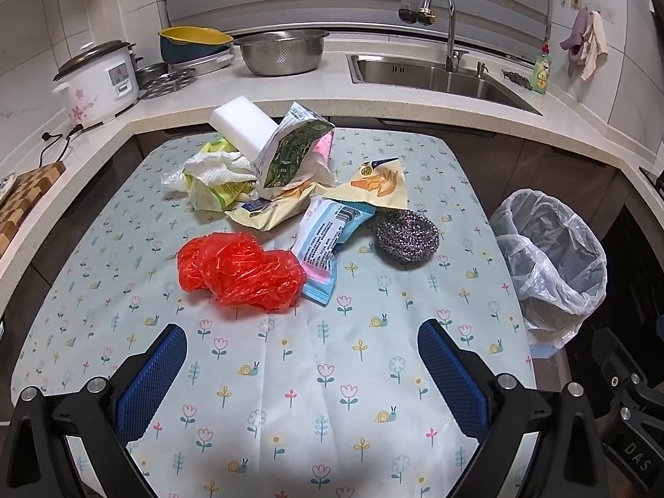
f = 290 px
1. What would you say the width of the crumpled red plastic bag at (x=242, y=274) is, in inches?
I'd estimate 2.8 inches.
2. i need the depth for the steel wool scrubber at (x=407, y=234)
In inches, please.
Its depth is about 12.1 inches.
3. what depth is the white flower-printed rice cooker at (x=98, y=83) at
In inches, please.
That's 21.0 inches.
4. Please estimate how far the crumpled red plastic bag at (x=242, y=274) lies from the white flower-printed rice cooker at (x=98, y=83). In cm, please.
Close to 71.8 centimeters.
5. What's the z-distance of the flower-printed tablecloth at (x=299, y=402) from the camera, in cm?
It's about 22.6 centimeters away.
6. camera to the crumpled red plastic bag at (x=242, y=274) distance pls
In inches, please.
Maybe 10.1 inches.
